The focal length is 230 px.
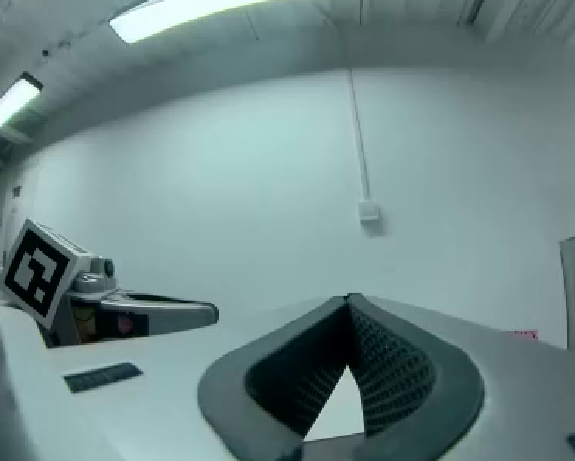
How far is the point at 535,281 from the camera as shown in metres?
0.74

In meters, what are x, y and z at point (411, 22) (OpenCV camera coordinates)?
(0.736, -1.323, 0.978)

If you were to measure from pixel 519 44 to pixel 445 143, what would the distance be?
1.13 m

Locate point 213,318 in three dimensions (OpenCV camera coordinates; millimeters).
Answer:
(-69, 81, 218)

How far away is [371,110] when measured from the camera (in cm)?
101.6

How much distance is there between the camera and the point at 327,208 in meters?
1.04

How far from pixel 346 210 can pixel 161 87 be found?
1.52 metres

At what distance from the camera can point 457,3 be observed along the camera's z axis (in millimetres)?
755

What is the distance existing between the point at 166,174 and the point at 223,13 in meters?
1.02

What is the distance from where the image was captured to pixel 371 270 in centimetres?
97.2

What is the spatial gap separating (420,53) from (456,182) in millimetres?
824

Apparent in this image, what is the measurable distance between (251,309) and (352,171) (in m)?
0.79

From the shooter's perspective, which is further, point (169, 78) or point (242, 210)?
point (169, 78)

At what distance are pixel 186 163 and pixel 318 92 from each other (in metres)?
0.83

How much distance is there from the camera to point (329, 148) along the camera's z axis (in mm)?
1063

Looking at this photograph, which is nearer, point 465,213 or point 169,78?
point 465,213

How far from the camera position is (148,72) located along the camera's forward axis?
150.5cm

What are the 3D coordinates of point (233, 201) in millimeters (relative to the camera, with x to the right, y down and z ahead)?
(-270, -140, 1175)

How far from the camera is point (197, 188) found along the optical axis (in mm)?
1241

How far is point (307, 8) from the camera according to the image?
3.330 feet

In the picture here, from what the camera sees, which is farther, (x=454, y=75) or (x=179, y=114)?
(x=179, y=114)
